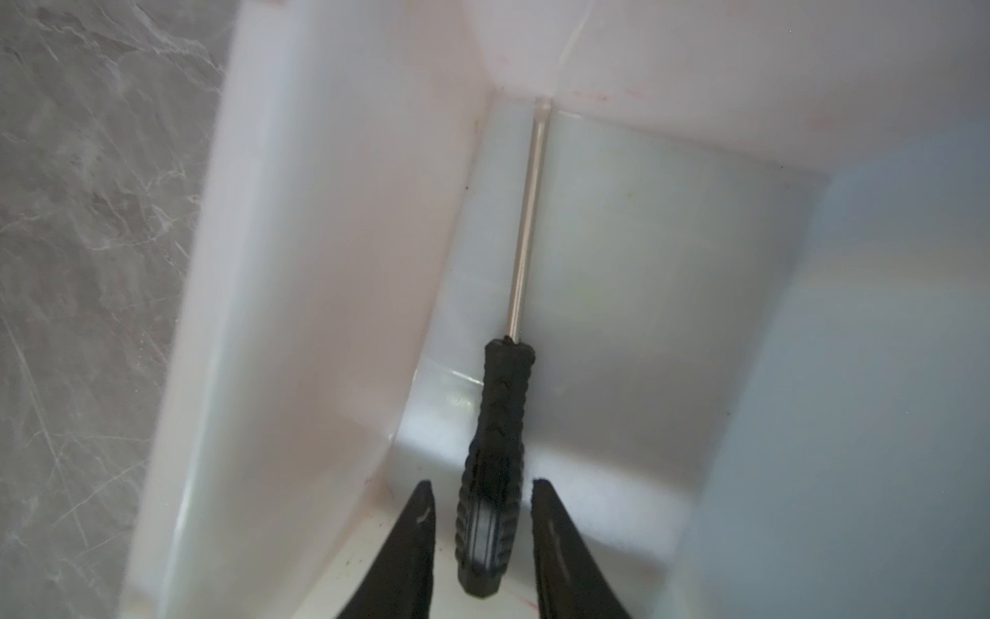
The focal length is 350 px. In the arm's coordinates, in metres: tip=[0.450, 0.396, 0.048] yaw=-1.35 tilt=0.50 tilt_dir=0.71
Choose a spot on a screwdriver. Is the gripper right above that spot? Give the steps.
Screwdriver: pixel (500, 428)
Where the gripper would land: (489, 477)
Offset right in the picture: about 0.002 m
Offset up in the picture: about 0.013 m
Picture right, in the arm's axes = (cos(yaw), sin(yaw)) = (cos(-1.35), sin(-1.35)) = (0.219, -0.976)
Picture up, in the arm's axes = (-sin(yaw), cos(yaw)) = (0.976, 0.219)
Move = offset right * picture right + offset up * picture up = 0.002 * (0.219, -0.976) + 0.013 * (0.976, 0.219) = (0.013, 0.001) m
Target = tip + move = (0.450, 0.396) + (0.013, 0.001) = (0.463, 0.397) m
Distance to move = sqrt(0.013^2 + 0.001^2) = 0.013 m
Lined up (within 0.02 m)? 0.013 < 0.02, so yes
